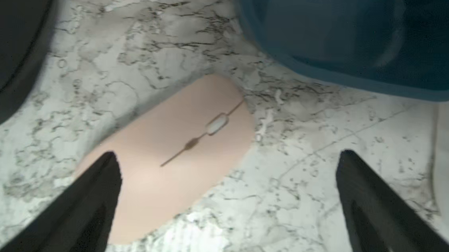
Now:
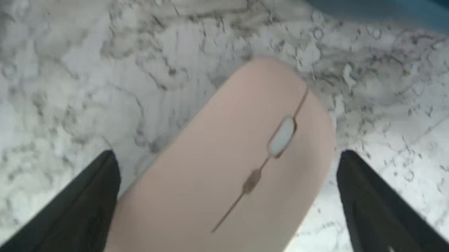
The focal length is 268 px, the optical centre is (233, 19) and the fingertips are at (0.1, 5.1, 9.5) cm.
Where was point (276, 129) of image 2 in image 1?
[213, 119]
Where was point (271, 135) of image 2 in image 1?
[209, 121]
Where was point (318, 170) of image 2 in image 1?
[240, 152]
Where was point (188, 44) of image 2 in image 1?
[173, 61]
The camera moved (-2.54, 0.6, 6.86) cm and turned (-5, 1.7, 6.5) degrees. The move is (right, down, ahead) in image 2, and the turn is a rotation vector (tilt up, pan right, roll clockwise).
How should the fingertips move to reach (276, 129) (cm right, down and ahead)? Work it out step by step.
In image 1: (213, 119)
Lens distortion: small
Without the rotation = (213, 119) rotated by (5, -1.7, -6.5) degrees = (216, 95)
Parallax in x = 216 - 276 = -60 px
Pixels from centre = 216 - 233 = -17 px
Depth = (focal length × move right - pixels from centre × move ahead) / parallax = (268 × (-2.54) - (-17) × 6.86) / (-60) = (-680.72 - (-116.62)) / (-60) = -564.1 / (-60) = 9.4 cm
Right of the camera ≈ 1.5 cm
Down from the camera ≈ 3.6 cm
Offset = (right, down, depth) - fingertips = (1.5, 3.6, 9.4) - (0.1, 5.1, 9.5) = (1.4, -1.5, -0.1) cm
Between the fingers? maybe
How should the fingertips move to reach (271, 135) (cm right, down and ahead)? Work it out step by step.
In image 1: (209, 121)
Lens distortion: small
Without the rotation = (209, 121) rotated by (5, -1.7, -6.5) degrees = (212, 98)
Parallax in x = 212 - 271 = -59 px
Pixels from centre = 212 - 233 = -21 px
Depth = (focal length × move right - pixels from centre × move ahead) / parallax = (268 × (-2.54) - (-21) × 6.86) / (-59) = (-680.72 - (-144.06)) / (-59) = -536.66 / (-59) = 9.1 cm
Right of the camera ≈ 1.3 cm
Down from the camera ≈ 3.7 cm
Offset = (right, down, depth) - fingertips = (1.3, 3.7, 9.1) - (0.1, 5.1, 9.5) = (1.2, -1.4, -0.4) cm
Between the fingers? maybe
